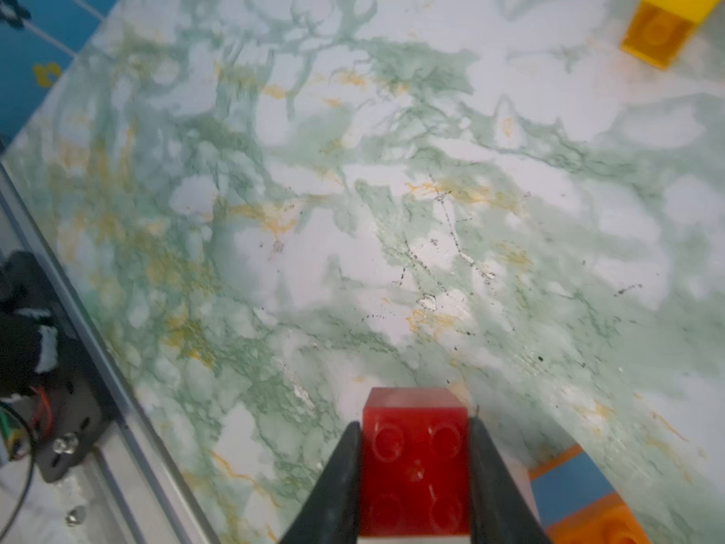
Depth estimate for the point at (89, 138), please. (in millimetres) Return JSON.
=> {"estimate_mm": 345}
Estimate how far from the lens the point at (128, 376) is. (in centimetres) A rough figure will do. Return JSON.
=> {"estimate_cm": 27}
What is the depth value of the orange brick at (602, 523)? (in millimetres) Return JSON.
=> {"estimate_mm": 102}
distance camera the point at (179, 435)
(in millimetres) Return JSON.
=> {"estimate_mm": 244}
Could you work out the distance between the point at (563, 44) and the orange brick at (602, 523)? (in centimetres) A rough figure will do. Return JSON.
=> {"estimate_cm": 25}
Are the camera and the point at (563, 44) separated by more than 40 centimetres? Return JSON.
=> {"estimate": false}
